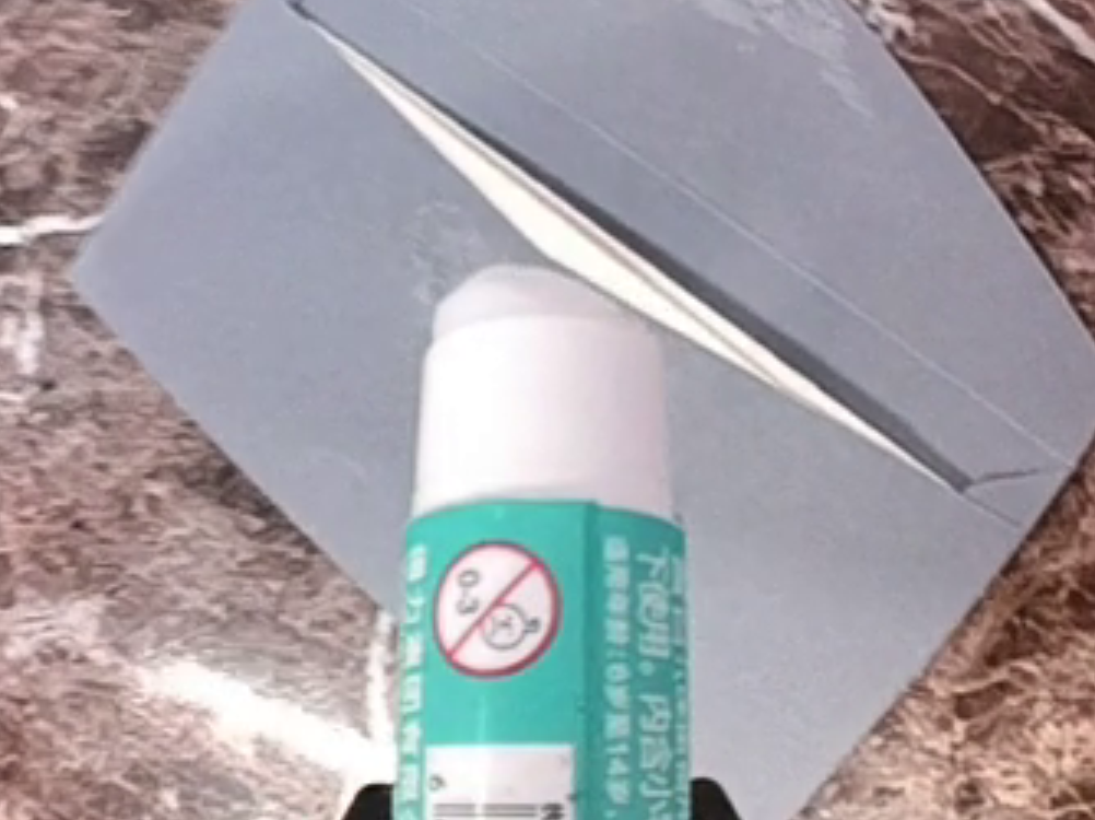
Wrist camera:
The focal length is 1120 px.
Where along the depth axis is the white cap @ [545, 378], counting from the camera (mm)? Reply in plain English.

The white cap @ [545, 378] is at a depth of 87 millimeters.

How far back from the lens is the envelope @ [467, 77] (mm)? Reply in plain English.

The camera sees the envelope @ [467, 77] at a depth of 250 millimeters.

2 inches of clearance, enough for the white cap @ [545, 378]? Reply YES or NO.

YES

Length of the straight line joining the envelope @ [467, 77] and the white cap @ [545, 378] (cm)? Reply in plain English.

The white cap @ [545, 378] lies at a distance from the envelope @ [467, 77] of about 17.1 centimeters.

